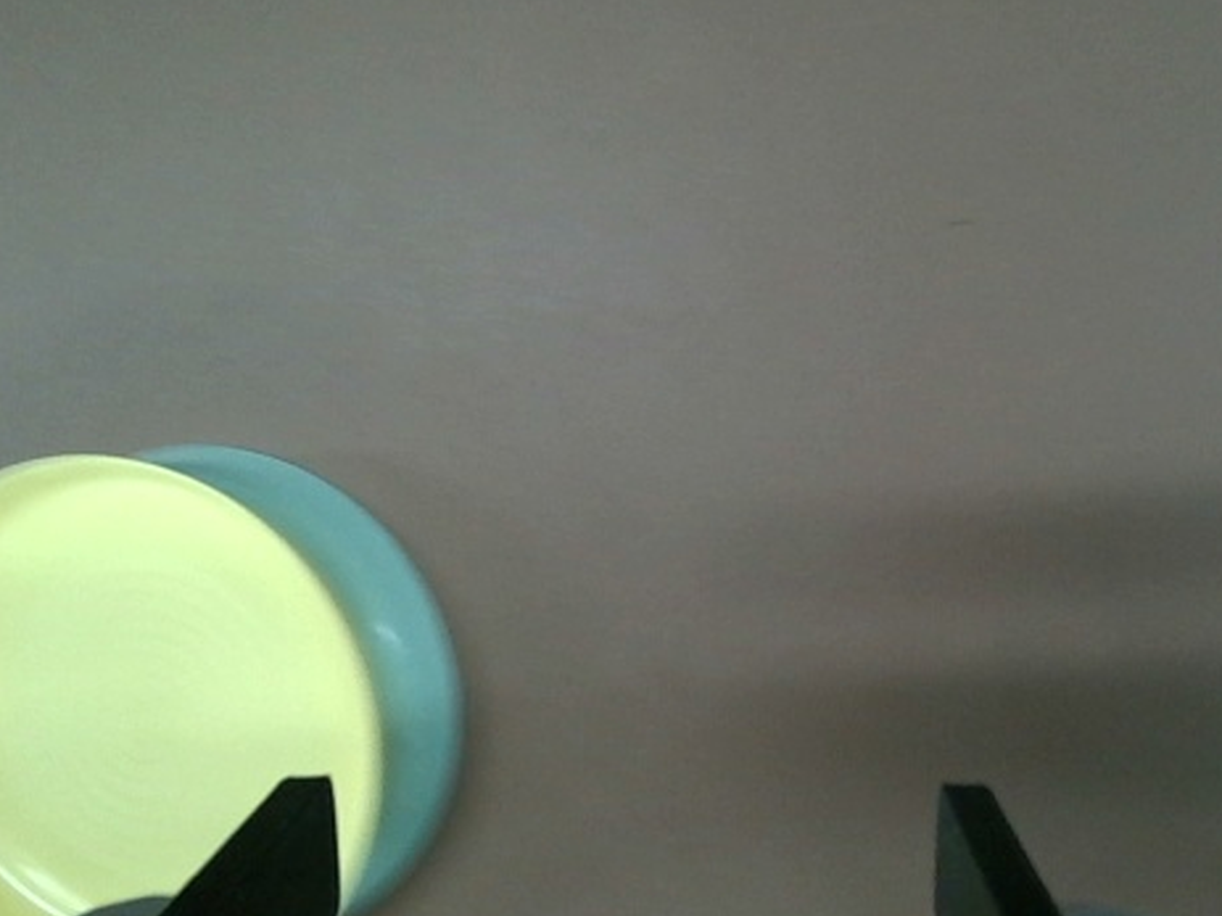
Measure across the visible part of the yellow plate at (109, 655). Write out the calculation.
Actual size ≈ 15.0 cm
Edge pixels: (55, 459), (153, 894)
Apparent size = √((153 - 55)² + (894 - 459)²) = 446 px
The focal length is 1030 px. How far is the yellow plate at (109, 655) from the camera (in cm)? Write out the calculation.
Distance = focal length × actual size / apparent size = 1030 × 15.0 / 446 = 34.6 cm
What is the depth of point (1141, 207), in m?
0.320
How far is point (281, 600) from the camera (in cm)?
33.0
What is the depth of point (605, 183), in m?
0.340
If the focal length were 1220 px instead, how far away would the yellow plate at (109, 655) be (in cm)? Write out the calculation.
Distance = focal length × actual size / apparent size = 1220 × 15.0 / 446 = 41.0 cm
